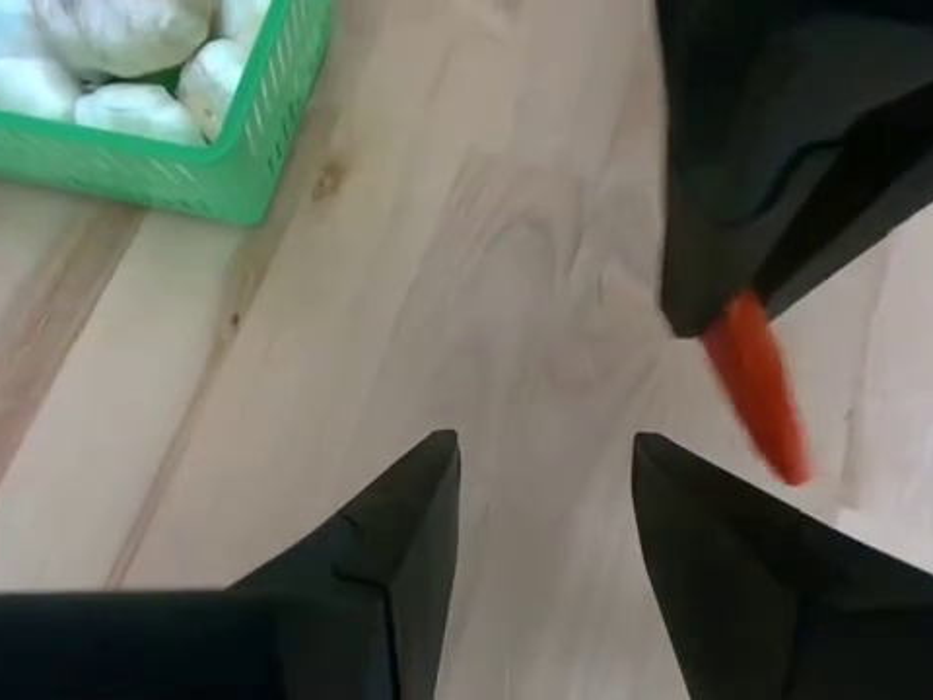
Would shoving the green basket at (207, 181) rightward bring it closer to the middle of the picture?
Yes.

Where would you grab the green basket at (207, 181), its right or left side, to pull it in toward the middle of the image?
Right.

